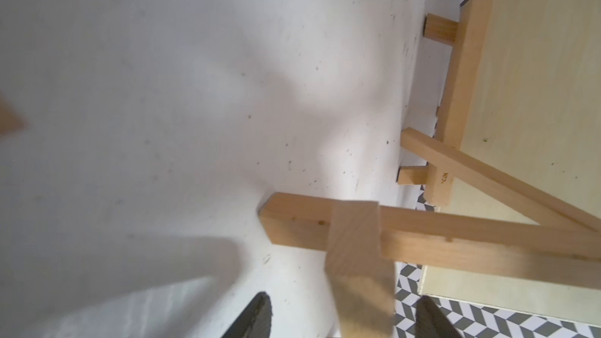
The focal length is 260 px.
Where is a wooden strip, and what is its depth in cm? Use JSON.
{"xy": [552, 213], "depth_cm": 15.5}
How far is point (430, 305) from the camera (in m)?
0.08
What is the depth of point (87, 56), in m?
0.05
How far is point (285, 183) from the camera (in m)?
0.12
